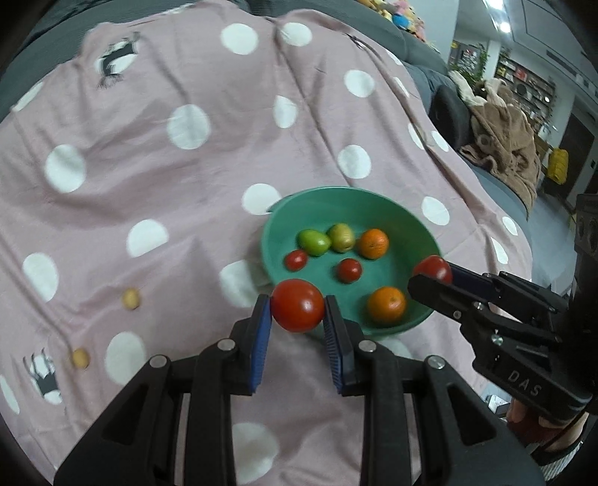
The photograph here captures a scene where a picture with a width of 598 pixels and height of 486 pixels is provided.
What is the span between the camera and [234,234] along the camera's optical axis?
1.079ft

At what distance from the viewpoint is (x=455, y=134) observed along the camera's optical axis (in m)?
0.73

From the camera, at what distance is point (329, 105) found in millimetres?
400

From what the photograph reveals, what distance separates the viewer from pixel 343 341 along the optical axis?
0.08m

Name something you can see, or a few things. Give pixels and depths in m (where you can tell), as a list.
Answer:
- large red tomato [296,310]: 0.107 m
- brown blanket [501,142]
- green bowl [336,192]: 0.303 m

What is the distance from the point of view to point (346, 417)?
151 mm

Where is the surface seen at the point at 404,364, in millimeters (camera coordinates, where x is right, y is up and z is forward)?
(39, -45, 71)

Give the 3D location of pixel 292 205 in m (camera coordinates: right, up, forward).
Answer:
(-0.009, 0.048, 0.277)

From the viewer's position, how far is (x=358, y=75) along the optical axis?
389 mm

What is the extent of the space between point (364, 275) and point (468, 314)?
21.0 centimetres

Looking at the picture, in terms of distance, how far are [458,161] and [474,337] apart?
63.1 cm

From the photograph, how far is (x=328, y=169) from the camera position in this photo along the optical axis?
425 mm

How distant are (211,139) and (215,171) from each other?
54mm

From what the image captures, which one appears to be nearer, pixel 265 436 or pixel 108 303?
pixel 265 436

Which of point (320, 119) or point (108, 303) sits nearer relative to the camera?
point (108, 303)

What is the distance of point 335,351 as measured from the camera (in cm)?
8.0

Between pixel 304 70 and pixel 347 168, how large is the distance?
227 millimetres

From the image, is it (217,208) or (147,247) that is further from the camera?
(217,208)
